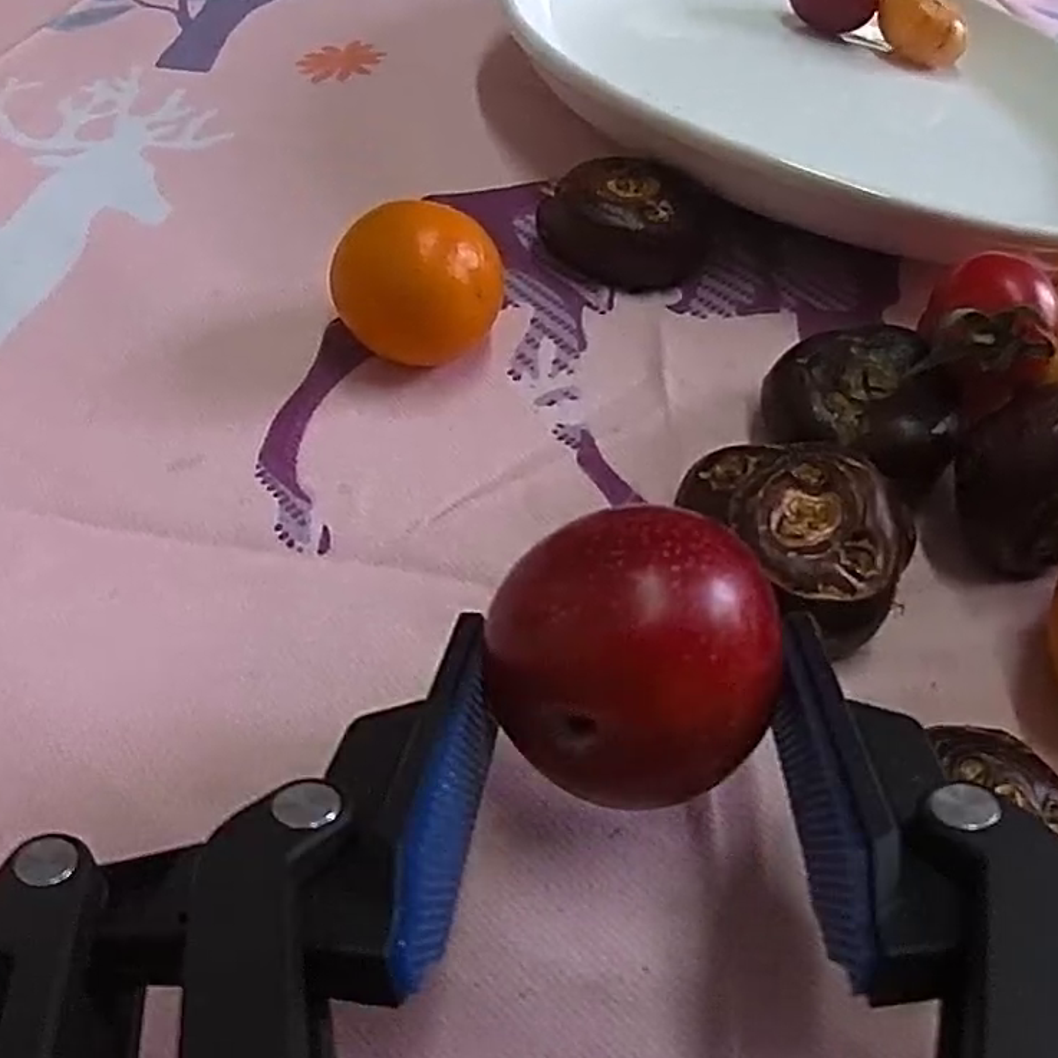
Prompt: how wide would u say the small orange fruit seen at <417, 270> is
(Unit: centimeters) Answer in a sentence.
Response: A gripper closing on the small orange fruit seen at <417, 270> needs an opening of about 3.7 cm.

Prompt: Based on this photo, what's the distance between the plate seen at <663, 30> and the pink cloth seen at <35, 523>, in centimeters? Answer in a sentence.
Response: The segment joining the plate seen at <663, 30> and the pink cloth seen at <35, 523> has a length of 28.6 cm.

